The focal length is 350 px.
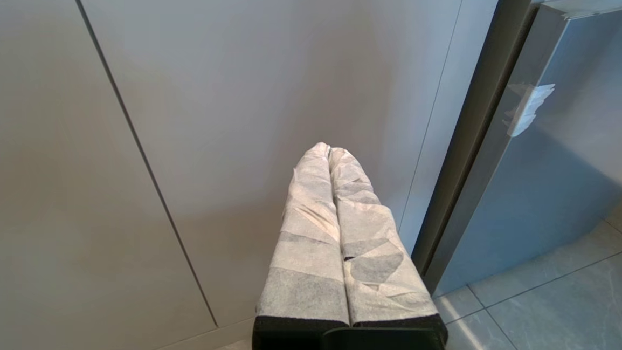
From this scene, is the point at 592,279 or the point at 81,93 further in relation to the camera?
the point at 592,279

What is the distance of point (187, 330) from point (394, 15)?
75.8 cm

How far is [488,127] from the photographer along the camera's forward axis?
65.9cm

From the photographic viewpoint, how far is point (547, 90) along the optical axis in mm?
550

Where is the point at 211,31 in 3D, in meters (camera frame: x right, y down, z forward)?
(-0.110, -0.157, 0.380)

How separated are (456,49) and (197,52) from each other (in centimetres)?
38.3

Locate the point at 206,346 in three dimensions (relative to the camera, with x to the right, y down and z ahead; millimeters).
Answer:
(-271, 439, 882)

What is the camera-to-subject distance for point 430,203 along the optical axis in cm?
87.5

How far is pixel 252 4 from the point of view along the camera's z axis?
37.9 centimetres

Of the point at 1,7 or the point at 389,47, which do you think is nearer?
the point at 1,7

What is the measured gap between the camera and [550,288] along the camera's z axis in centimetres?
104.9

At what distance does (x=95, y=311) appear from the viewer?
2.013 feet

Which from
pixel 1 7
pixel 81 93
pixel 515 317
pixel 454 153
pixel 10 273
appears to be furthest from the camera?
pixel 515 317

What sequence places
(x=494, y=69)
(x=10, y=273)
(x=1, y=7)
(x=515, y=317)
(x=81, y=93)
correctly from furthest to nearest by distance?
(x=515, y=317) → (x=494, y=69) → (x=10, y=273) → (x=81, y=93) → (x=1, y=7)

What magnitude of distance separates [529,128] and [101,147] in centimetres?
64.8

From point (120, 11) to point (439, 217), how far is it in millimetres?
763

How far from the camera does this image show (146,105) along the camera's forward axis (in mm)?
403

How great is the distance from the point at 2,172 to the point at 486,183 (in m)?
0.74

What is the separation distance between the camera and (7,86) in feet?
1.09

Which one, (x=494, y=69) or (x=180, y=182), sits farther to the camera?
(x=494, y=69)

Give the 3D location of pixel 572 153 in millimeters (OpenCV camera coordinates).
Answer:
(521, -42, 721)

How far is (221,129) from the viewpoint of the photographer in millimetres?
465

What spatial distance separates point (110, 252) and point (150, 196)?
5.02 inches
